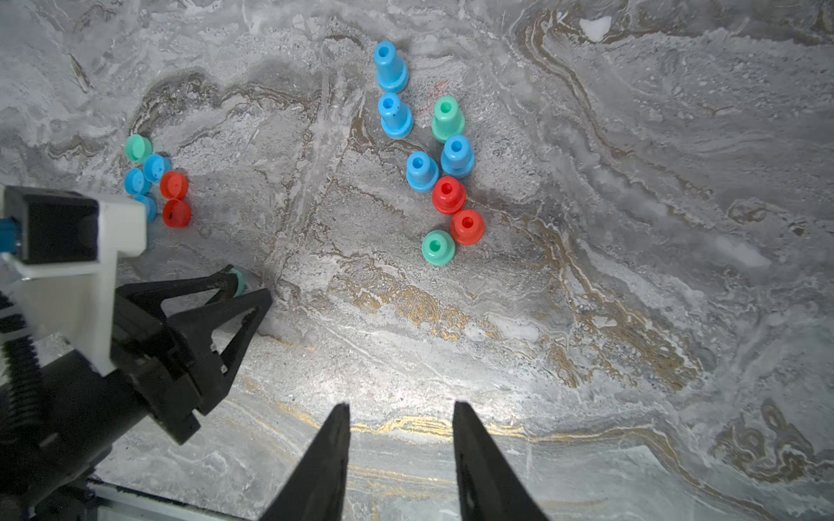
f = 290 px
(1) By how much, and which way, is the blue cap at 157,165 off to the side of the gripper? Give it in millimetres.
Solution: 253 mm to the left
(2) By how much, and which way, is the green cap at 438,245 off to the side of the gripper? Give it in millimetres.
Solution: 23 mm to the right
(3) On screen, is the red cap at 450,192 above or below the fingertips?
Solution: above
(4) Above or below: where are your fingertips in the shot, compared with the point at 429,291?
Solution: below
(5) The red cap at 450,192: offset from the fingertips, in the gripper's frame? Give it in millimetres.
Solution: 32 mm to the right, then 30 mm up, then 149 mm forward
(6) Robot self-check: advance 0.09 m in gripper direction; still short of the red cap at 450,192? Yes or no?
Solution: yes
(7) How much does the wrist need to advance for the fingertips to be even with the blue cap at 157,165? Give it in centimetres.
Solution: 24 cm
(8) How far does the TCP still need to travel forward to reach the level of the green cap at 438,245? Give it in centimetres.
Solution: 13 cm
